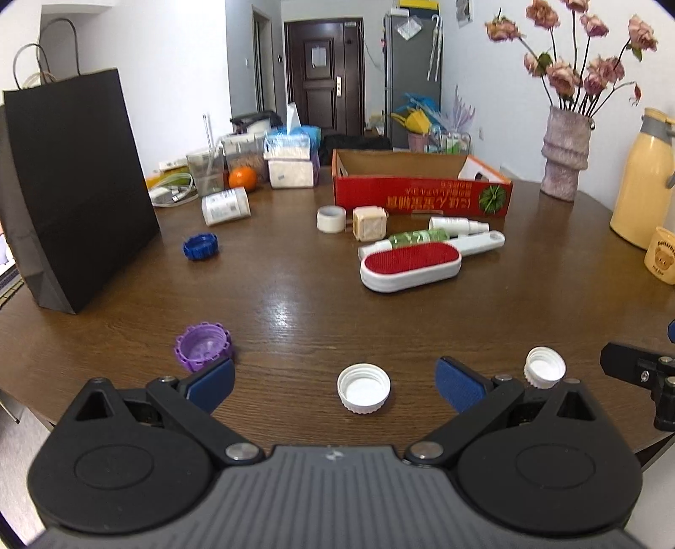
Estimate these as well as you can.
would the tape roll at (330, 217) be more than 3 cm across Yes.
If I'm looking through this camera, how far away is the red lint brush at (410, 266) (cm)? That's 34.6 cm.
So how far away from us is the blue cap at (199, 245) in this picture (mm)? Estimated at 433 mm.
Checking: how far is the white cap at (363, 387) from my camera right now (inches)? The depth is 9.5 in.
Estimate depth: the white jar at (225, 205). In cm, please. About 51.3 cm.
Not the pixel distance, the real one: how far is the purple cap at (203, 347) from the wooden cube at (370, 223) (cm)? Around 27.8 cm, point to point.
